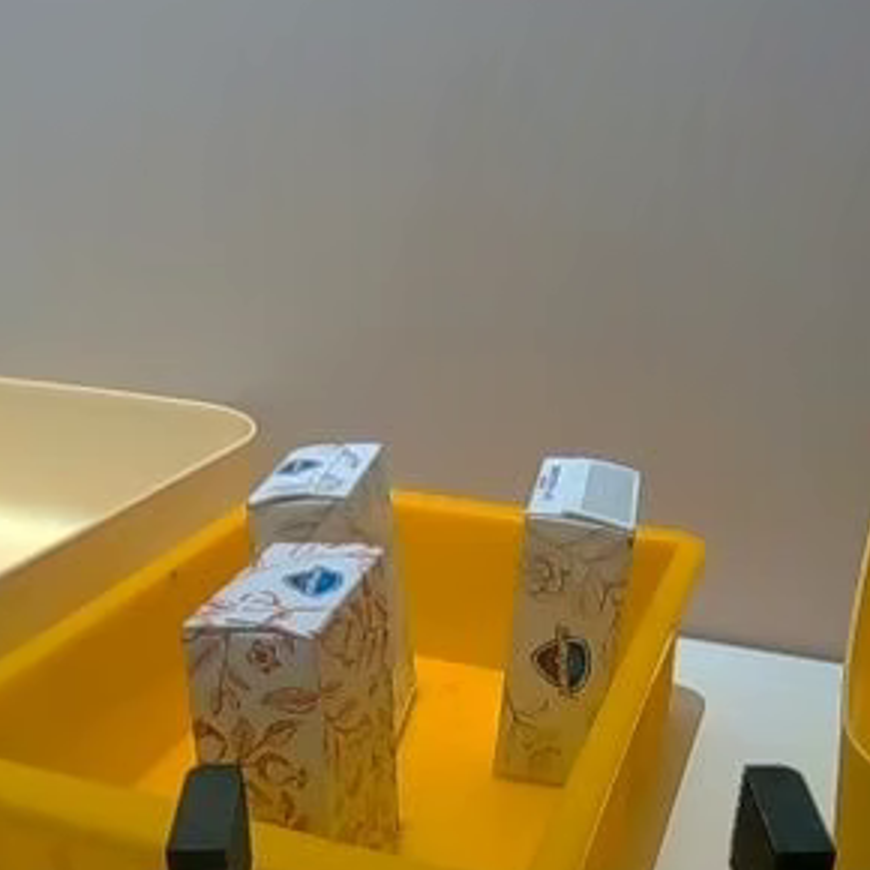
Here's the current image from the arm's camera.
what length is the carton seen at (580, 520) 11.1 centimeters.
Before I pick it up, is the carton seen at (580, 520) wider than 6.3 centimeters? Nope.
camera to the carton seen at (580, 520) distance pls 37.0 centimeters.
